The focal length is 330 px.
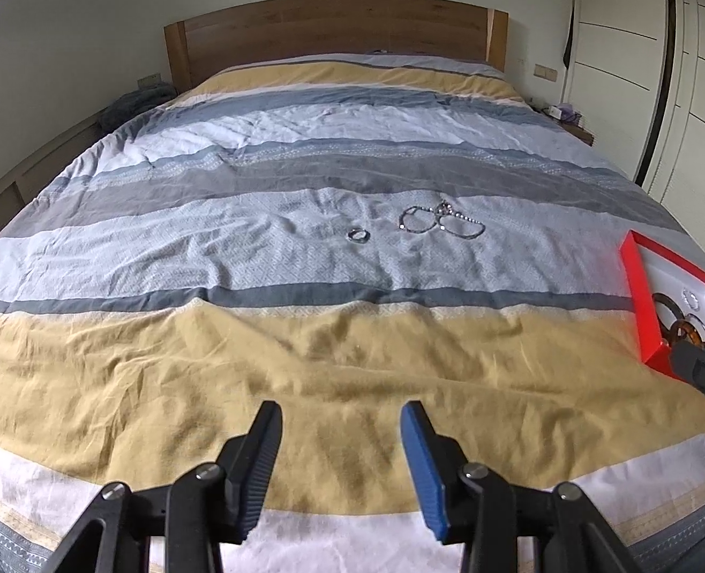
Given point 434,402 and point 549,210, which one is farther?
point 549,210

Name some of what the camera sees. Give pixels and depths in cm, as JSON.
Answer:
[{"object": "bedspread", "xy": [186, 380], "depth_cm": 21.4}]

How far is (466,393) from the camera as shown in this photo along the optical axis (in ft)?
0.677

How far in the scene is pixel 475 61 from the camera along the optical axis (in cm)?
131.7

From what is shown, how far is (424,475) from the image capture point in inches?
2.89

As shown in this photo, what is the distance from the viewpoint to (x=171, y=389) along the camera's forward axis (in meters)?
0.207

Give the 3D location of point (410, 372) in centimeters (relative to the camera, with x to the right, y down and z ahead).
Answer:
(4.1, 6.0, 22.3)

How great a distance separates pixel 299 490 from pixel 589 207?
55.1 cm

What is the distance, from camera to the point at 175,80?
55.46 inches

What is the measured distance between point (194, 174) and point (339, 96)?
0.636m

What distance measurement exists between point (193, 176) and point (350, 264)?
368 mm

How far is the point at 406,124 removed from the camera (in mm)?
696

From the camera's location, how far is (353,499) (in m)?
0.162

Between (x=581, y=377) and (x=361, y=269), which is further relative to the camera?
(x=361, y=269)

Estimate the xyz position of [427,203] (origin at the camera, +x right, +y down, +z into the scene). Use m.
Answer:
(0.095, -0.107, 0.402)

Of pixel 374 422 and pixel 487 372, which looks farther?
pixel 487 372

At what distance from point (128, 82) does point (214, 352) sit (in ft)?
7.073

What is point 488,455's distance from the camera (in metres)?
0.176
